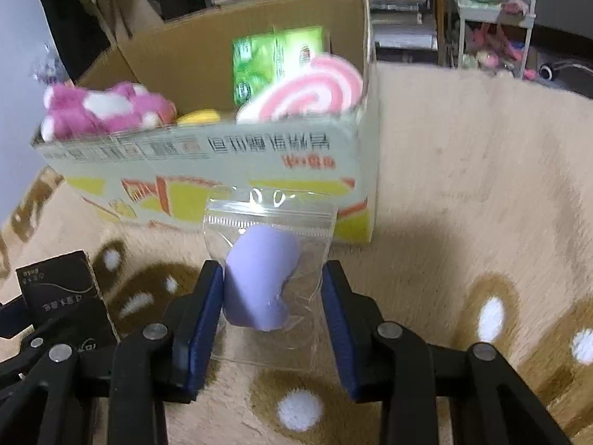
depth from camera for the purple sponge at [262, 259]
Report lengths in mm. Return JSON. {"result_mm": 120}
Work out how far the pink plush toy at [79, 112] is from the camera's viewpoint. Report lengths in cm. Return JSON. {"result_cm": 21.1}
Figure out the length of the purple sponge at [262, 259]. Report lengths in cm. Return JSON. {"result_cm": 4.0}
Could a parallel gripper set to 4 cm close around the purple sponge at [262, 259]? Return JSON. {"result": true}
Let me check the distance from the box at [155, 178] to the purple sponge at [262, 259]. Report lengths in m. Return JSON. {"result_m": 0.103}
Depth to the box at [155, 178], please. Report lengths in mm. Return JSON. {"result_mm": 190}
